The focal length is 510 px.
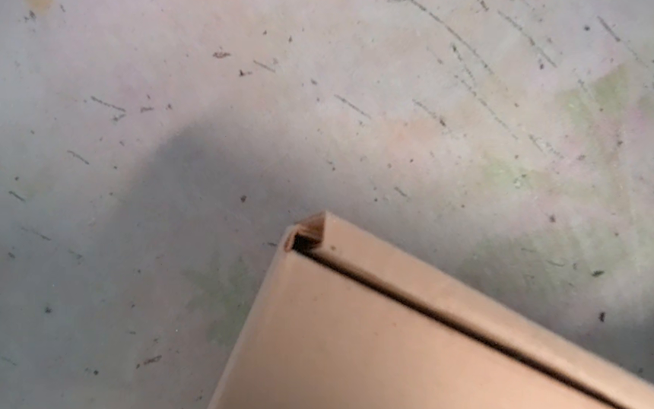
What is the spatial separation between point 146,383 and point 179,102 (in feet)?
0.206

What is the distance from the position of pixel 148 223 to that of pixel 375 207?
54 mm

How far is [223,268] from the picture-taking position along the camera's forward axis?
0.394 ft

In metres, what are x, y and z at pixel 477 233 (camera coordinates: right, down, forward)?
(0.037, 0.008, 0.131)

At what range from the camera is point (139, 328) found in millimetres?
117

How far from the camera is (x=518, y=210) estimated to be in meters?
0.133

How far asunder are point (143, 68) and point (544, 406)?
10.5 cm

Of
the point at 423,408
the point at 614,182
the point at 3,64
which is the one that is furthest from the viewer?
the point at 614,182

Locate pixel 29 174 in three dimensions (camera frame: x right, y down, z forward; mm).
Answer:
(-68, -6, 112)

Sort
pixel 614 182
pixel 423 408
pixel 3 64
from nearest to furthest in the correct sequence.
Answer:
pixel 423 408 < pixel 3 64 < pixel 614 182

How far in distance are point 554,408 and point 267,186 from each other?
0.073 meters

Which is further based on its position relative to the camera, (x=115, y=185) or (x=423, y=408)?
(x=115, y=185)

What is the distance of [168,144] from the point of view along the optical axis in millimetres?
118

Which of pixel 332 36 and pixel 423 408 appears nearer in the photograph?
pixel 423 408

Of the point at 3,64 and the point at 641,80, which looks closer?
the point at 3,64

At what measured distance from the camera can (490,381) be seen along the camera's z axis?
0.088 metres

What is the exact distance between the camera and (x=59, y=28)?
114mm

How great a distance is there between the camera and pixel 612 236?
13.7 centimetres

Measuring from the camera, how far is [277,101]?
4.80 inches

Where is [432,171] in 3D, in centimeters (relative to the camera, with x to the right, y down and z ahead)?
(2.5, -0.7, 12.9)

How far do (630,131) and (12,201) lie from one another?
0.151 meters

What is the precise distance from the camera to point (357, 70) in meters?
0.125

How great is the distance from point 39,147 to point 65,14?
0.028 m
